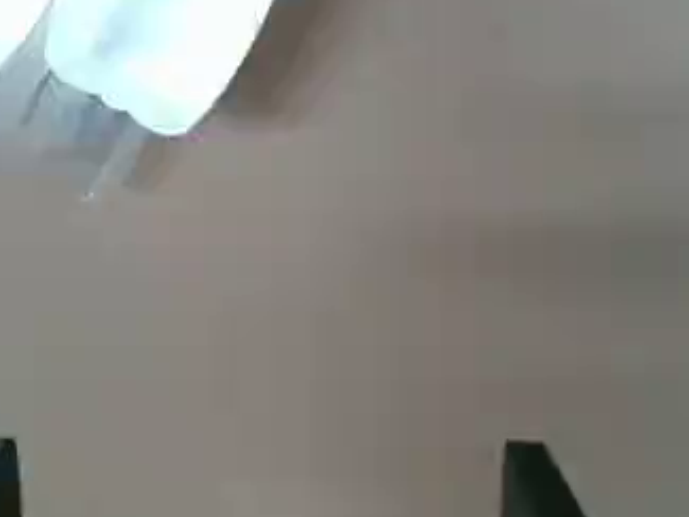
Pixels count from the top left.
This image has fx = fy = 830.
**Using depth, how far is the spot at [425, 145] from the spot at [333, 200]?**
7.9 cm.

**For this image, is the spot at [488, 350] less than 31 cm away from the camera?**
Nope.

**From the camera, how far is the spot at [492, 34]?**
58.2 cm.

**Measure the spot at [488, 350] to the spot at [130, 501], straight line.**
31.2 cm.

**What's the camera depth reading for the spot at [333, 200]?**
61.3 cm.

**Work out how far the spot at [26, 346] is from the camera's viewpoint.**
64.7 cm.

